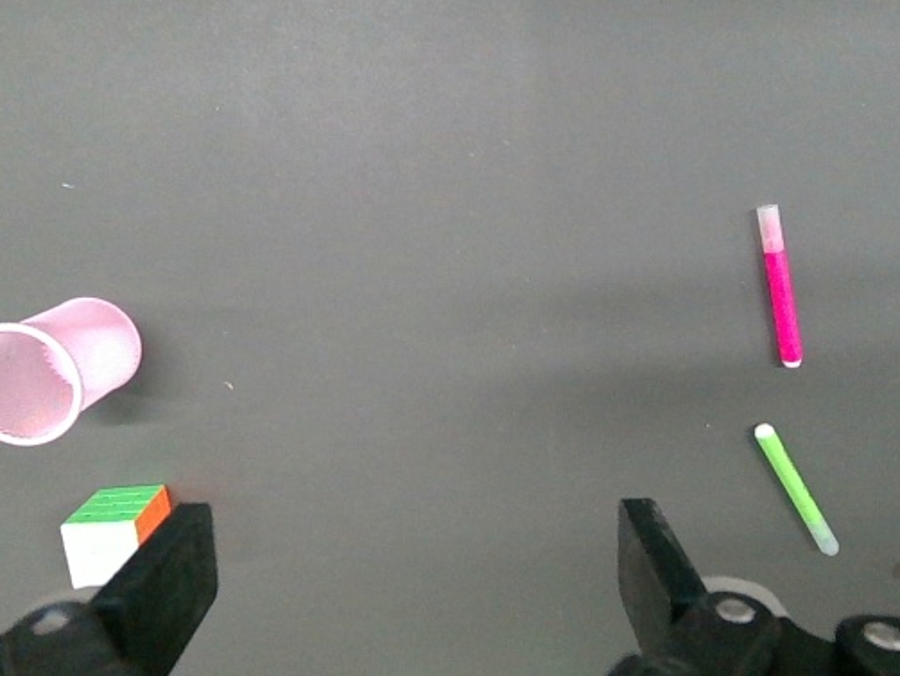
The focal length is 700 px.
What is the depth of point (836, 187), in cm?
52.7
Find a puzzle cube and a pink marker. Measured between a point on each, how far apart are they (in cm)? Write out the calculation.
Puzzle cube: pixel (108, 528), depth ~ 54.6 cm
Pink marker: pixel (770, 214), depth ~ 53.1 cm
Offset in the image plane ~ 57.2 cm
Depth offset = 54.6 - 53.1 = 1.5 cm
Straight-line distance = sqrt(offset in the image plane**2 + depth offset**2) = sqrt(57.2**2 + 1.5**2) = 57.2 cm
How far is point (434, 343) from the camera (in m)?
0.565
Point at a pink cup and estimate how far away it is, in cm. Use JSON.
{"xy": [24, 379], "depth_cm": 52.1}
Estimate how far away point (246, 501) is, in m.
0.601
